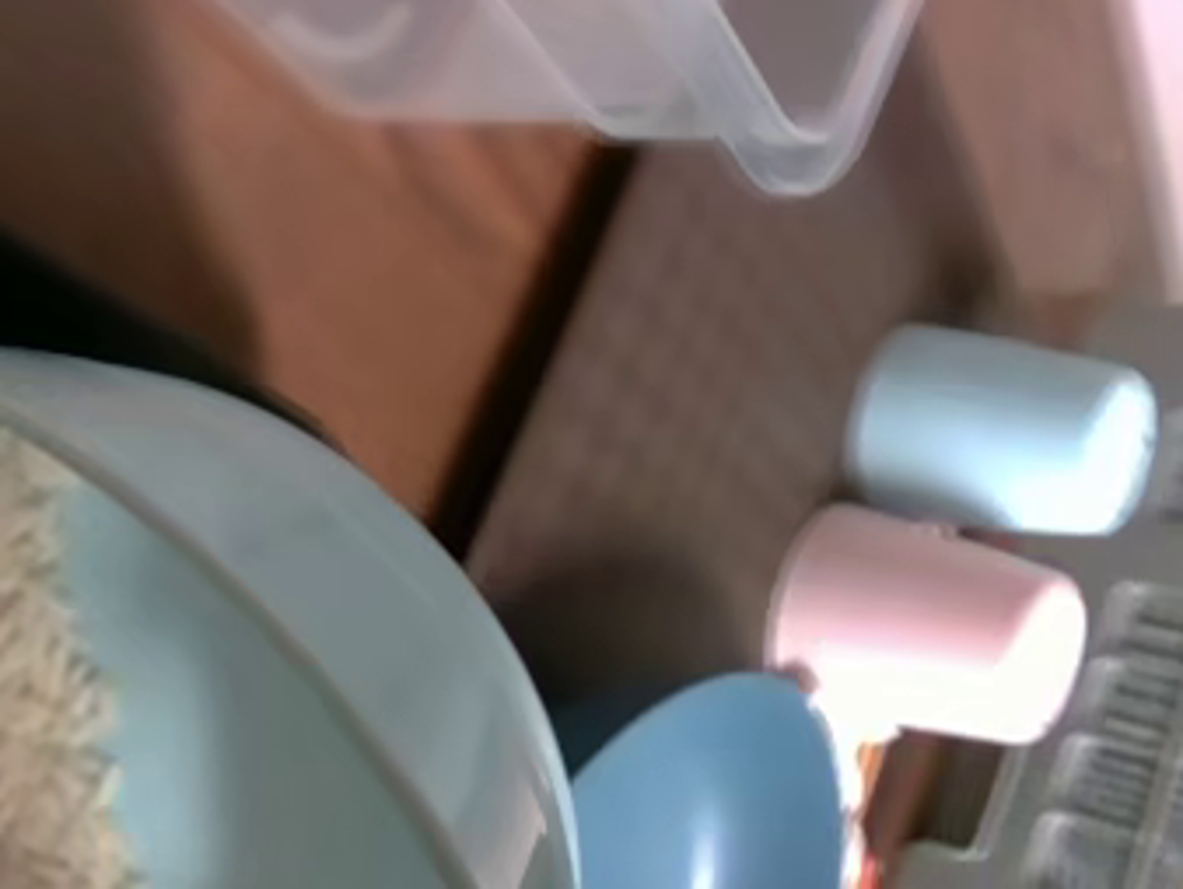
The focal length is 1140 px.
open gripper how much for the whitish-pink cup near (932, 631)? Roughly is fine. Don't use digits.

six centimetres

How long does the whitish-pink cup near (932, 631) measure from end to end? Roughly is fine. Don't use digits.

ten centimetres

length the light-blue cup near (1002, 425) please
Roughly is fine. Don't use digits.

ten centimetres

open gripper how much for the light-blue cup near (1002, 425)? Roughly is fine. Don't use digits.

six centimetres

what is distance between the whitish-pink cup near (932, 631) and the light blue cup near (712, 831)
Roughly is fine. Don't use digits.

ten centimetres

